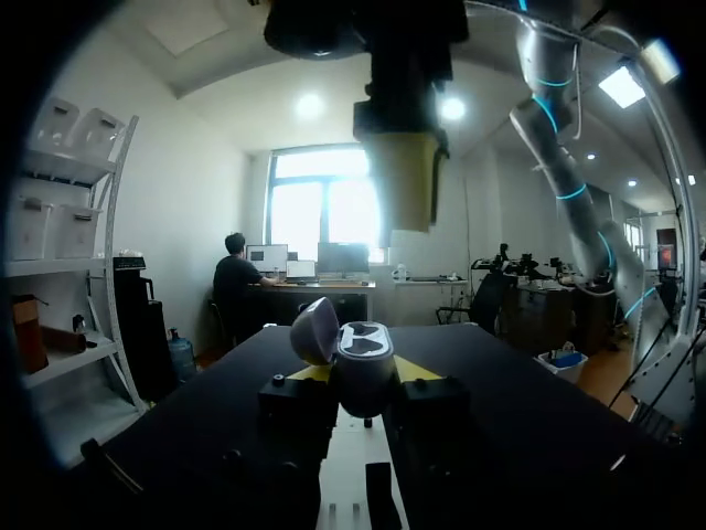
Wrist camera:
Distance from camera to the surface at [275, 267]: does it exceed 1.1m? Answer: Yep.
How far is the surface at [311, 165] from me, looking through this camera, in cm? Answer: 291.1cm.
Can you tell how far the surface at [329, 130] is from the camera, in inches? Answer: 98.9in.
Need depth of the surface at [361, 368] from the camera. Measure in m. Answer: 0.089m.
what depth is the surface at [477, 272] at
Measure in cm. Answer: 233.1cm.
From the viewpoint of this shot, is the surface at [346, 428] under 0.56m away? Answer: Yep.
